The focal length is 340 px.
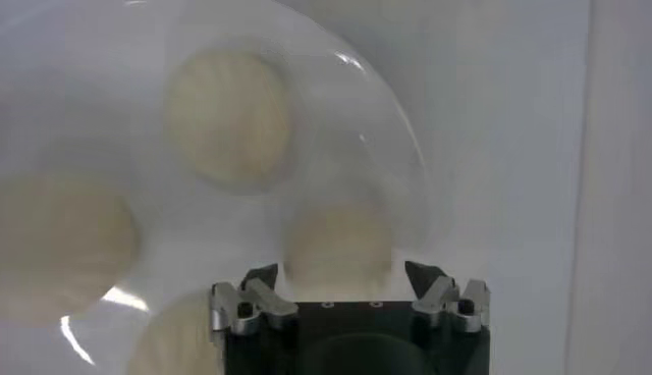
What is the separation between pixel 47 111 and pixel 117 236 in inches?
3.16

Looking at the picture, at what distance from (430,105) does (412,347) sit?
197 mm

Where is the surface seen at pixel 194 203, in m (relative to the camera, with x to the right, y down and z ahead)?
(-0.088, 0.006, 0.220)

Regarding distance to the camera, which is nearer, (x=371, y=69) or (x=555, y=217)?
(x=371, y=69)

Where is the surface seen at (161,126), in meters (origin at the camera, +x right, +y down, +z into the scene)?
(-0.105, -0.042, 0.210)

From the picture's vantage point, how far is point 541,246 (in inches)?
12.27

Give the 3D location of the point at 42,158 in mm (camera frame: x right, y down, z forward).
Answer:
(-164, -20, 190)

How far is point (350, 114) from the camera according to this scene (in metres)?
0.237

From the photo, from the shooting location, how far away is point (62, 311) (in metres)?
0.199

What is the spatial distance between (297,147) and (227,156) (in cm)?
4.8

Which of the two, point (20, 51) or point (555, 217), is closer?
point (20, 51)

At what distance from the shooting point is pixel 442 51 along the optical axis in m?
0.272

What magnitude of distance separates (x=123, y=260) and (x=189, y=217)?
0.047 metres

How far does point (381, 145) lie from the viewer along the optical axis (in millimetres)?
243

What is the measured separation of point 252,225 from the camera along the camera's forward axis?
0.759 feet

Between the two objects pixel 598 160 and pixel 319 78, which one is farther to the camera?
pixel 598 160

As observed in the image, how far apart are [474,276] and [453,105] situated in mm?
147

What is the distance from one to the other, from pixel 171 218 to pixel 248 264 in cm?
5.8

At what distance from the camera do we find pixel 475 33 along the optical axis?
0.280 meters

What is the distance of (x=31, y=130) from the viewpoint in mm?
185

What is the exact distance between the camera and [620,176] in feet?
1.071
